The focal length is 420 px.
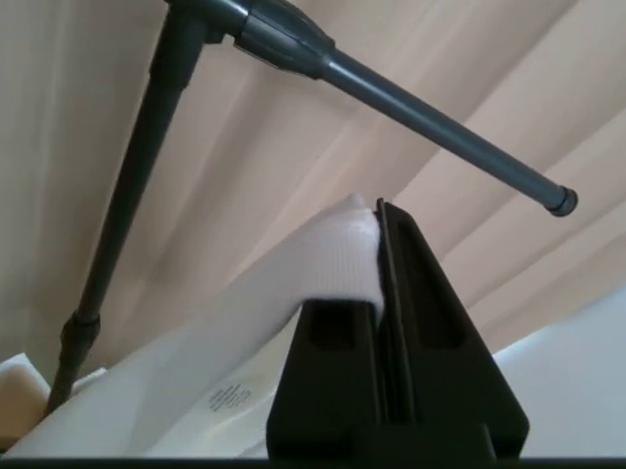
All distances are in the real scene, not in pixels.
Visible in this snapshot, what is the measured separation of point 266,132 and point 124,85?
0.175m

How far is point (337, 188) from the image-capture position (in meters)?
0.624

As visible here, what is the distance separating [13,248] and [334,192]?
0.584 metres

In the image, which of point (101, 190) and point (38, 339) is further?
point (38, 339)

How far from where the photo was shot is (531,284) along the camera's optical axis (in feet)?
2.376

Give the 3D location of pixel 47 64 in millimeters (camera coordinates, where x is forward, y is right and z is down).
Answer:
(494, -306, -197)

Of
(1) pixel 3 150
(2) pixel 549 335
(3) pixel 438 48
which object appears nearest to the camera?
(3) pixel 438 48

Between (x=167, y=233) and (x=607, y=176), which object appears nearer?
(x=607, y=176)

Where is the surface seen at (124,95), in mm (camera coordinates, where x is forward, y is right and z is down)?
(509, -225, -166)

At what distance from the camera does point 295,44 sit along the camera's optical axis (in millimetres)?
222

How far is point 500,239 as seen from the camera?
26.22 inches

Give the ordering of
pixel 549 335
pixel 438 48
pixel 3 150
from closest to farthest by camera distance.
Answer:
pixel 438 48 < pixel 3 150 < pixel 549 335

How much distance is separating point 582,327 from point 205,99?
2.509 feet

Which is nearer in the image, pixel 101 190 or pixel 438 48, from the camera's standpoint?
pixel 438 48

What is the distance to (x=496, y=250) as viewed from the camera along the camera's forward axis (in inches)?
26.87

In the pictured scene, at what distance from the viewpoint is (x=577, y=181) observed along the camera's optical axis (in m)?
0.565

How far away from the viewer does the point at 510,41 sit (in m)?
0.432

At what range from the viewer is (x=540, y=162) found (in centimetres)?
54.8

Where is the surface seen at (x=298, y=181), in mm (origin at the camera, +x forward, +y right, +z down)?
(622, -22, -78)

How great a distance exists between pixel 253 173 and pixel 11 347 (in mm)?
829

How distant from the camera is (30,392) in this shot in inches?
42.37

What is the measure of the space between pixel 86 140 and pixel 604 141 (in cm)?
68.3

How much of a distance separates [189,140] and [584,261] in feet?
2.145
